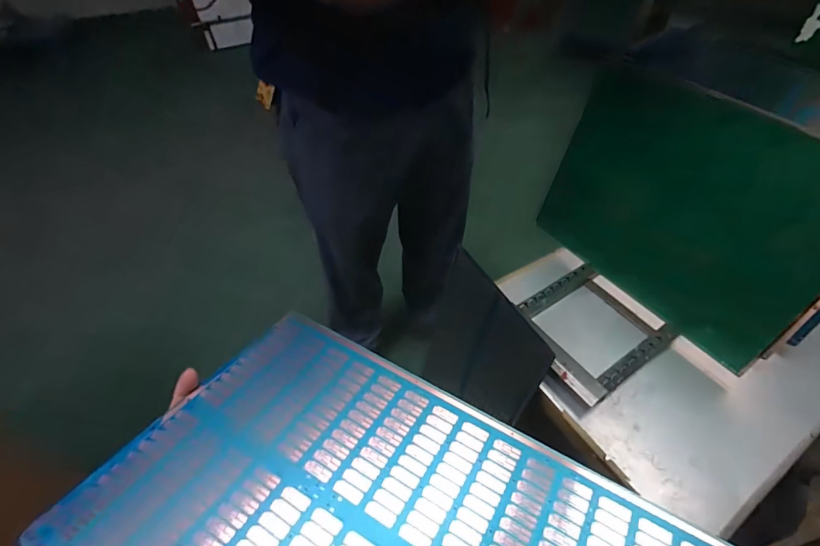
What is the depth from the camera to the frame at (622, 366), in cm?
67.9
